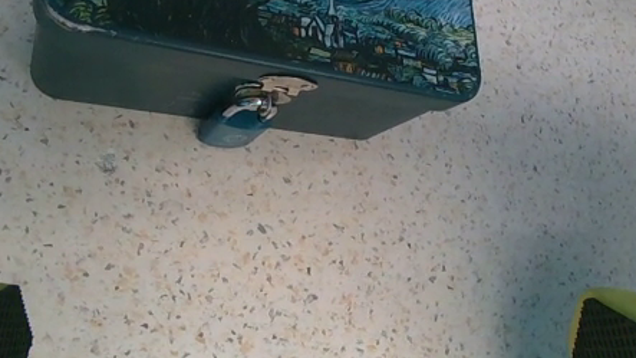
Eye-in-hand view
Question: Does the small dark padlock @ [231, 121] sit left of your fingertips? (yes/no)
Answer: Yes

Question: Is the gripper pointing at the silvery hasp @ [276, 89] with an error of more than 0.03 m? (yes/no)
Answer: No

